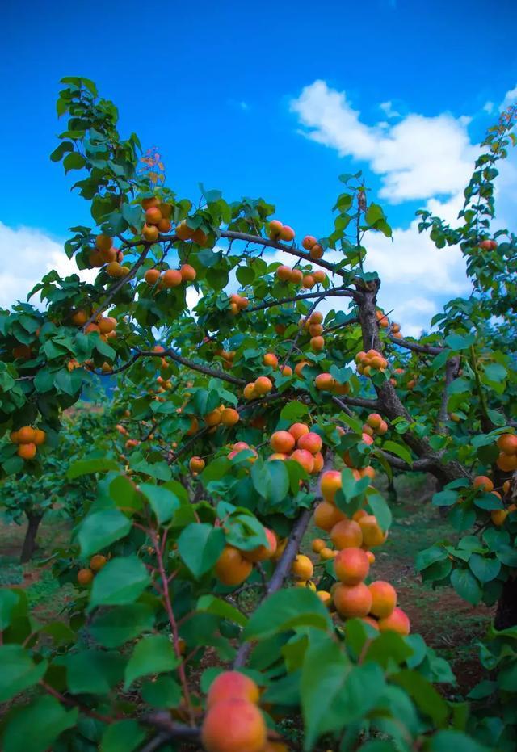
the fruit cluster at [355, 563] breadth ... 9.8 centimetres.
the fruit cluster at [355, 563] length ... 19.2 centimetres.
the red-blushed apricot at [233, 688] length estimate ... 4.4 centimetres.
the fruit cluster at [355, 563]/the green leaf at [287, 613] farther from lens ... The fruit cluster.
